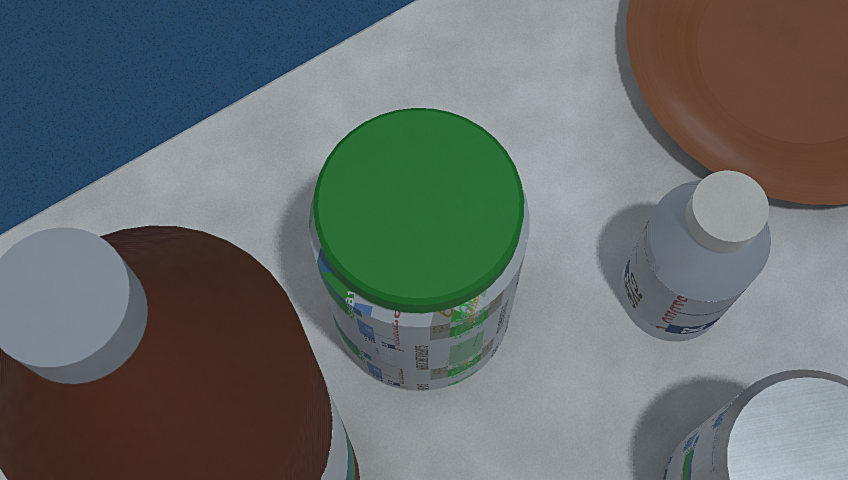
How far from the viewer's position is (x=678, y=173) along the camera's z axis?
579mm

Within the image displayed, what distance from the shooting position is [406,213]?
1.384 ft

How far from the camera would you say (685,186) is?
48.4 cm

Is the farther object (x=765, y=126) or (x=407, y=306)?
(x=765, y=126)

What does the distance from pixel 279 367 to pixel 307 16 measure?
3.933 feet

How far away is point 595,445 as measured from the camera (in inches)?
21.02

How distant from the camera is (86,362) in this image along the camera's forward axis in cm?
23.3

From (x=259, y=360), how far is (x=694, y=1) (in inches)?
15.57

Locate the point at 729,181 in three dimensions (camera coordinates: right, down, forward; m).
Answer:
(0.121, -0.023, 0.453)

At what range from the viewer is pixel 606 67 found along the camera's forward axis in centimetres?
59.9

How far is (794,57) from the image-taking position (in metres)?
0.60

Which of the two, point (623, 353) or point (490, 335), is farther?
point (623, 353)

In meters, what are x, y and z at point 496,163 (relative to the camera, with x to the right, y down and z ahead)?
(0.027, -0.029, 0.428)

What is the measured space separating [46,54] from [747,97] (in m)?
1.07

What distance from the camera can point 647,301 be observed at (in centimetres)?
51.8

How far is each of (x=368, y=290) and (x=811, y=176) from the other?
10.36 inches

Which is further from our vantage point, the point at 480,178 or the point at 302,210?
the point at 302,210
